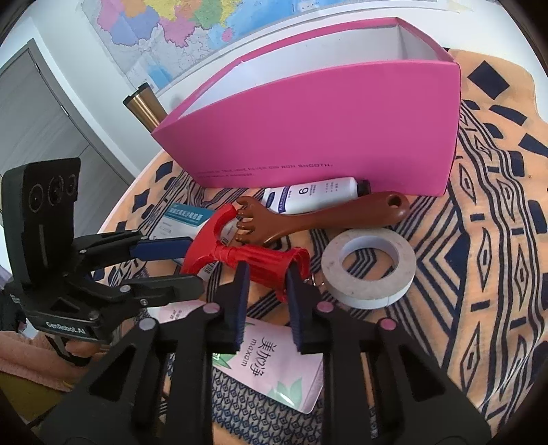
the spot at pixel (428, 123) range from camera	8 centimetres
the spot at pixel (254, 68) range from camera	32 centimetres
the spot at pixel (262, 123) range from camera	14 centimetres
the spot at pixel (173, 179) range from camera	35 centimetres
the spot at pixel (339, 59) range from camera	25 centimetres
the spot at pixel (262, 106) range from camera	13 centimetres
